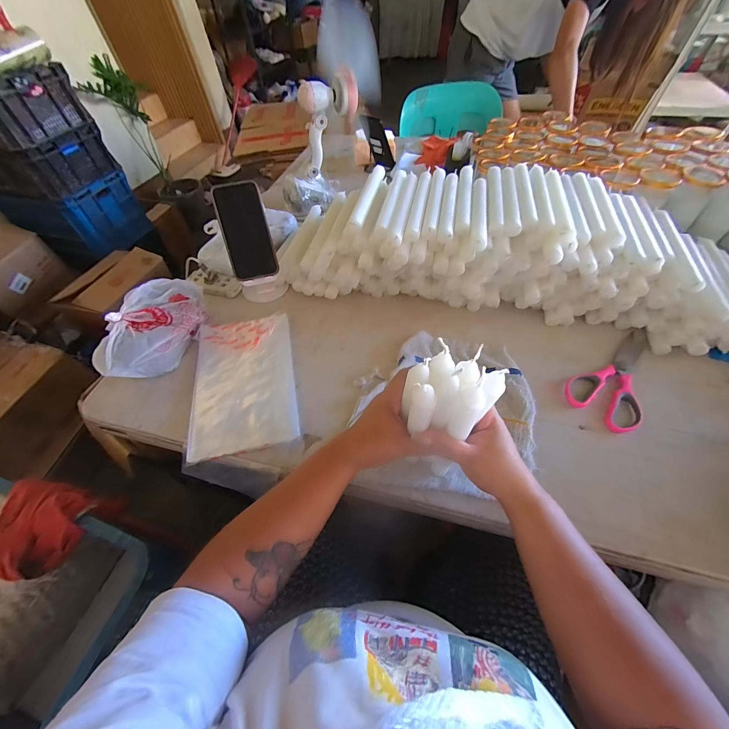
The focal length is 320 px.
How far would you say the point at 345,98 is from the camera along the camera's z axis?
0.701m

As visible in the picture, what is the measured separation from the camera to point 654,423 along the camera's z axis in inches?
17.10

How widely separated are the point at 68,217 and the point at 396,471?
6.399 ft

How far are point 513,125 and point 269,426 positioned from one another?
0.946m

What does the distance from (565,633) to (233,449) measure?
0.409m

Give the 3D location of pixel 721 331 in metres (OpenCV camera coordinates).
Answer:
(0.509, -0.047, 0.452)

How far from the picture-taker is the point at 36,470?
95.1 centimetres

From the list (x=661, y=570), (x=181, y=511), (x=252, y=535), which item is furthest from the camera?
(x=181, y=511)

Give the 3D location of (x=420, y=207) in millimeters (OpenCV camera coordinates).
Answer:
(87, -245, 492)

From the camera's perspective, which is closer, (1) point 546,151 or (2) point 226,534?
(2) point 226,534

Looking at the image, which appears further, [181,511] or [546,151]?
[181,511]

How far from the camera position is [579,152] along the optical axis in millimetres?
695

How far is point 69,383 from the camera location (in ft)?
3.387

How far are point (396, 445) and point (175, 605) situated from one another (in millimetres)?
239

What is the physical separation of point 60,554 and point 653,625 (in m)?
0.840

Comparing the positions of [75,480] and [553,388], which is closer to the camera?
[553,388]

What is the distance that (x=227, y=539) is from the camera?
0.322 metres

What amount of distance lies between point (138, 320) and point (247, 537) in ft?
1.366

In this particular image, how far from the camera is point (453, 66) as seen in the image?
1.578 meters

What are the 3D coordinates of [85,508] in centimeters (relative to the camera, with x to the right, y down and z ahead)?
(-49.6, 25.6, 56.1)

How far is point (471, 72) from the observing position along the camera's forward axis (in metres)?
1.487

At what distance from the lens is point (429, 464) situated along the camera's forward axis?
416 millimetres

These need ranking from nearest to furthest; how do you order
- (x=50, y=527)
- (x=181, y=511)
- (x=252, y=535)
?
(x=252, y=535), (x=50, y=527), (x=181, y=511)
